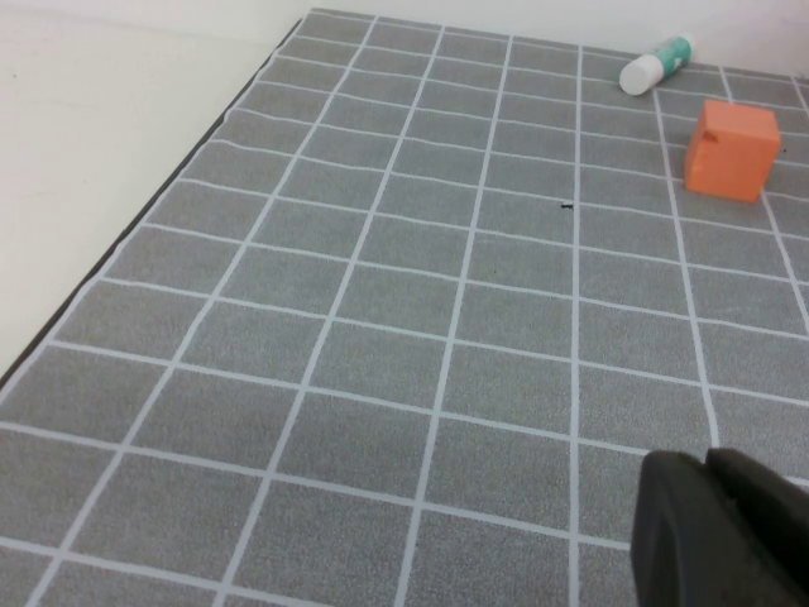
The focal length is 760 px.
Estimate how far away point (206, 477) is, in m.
0.264
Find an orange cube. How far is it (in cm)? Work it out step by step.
Position in the image: (731, 152)
Opposite edges: (723, 196), (741, 105)
Size in the image = sqrt((741 - 723)^2 + (196 - 105)^2) = 93 px
Physical size: about 5.6 cm
Distance = focal length * physical size / size in the image = 760 * 5.6 / 93 = 45.8 cm
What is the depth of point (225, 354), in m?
0.309
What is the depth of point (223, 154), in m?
0.423
